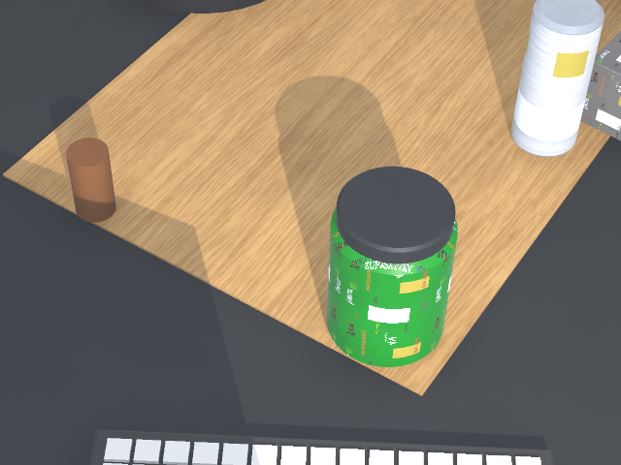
Which has the lower depth value, the jar at (390, 265) or the can at (556, 75)?
=> the jar
Compare pixel (521, 56) with pixel (461, 295): which one is closer to the camera?
=> pixel (461, 295)
Is the cylinder at (91, 179) located more distant from the camera compared to pixel (479, 61)?
=> no
From where this photo was taken, how far away is pixel (102, 191)?
=> 97 cm
